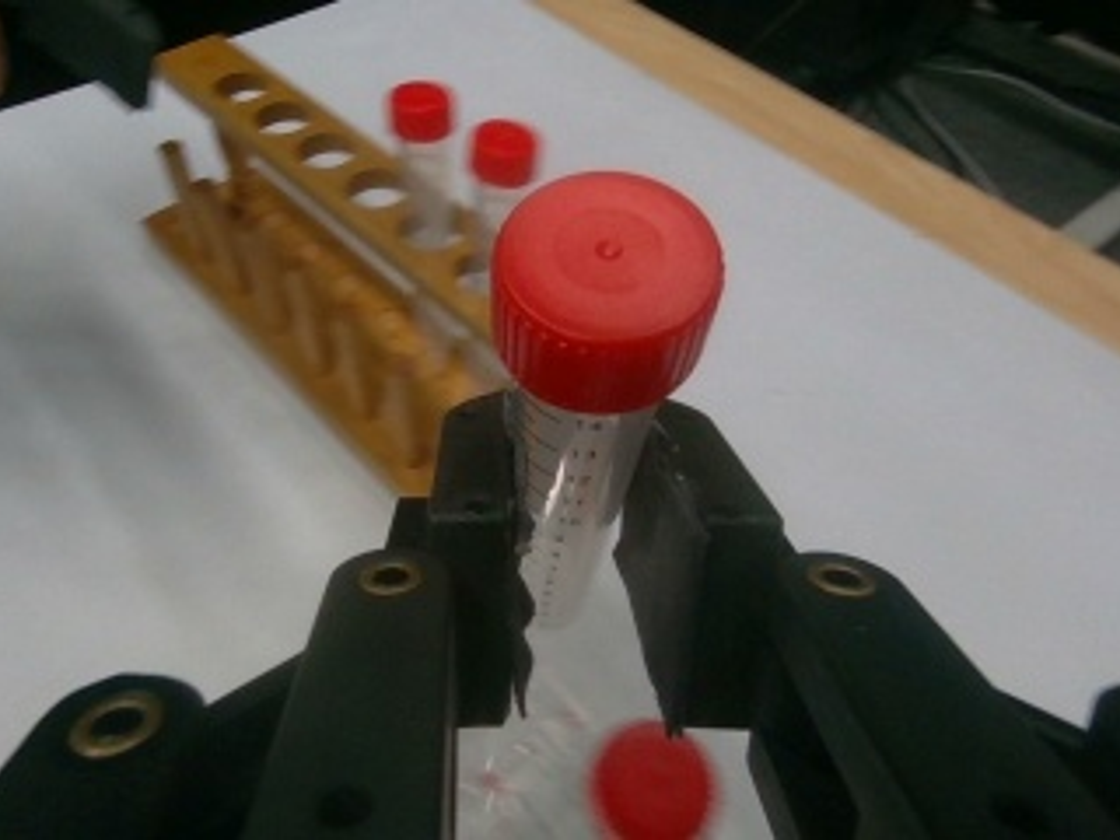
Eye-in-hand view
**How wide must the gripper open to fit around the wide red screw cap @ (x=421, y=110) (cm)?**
1.8cm.

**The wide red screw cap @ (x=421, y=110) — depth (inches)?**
8.9in.

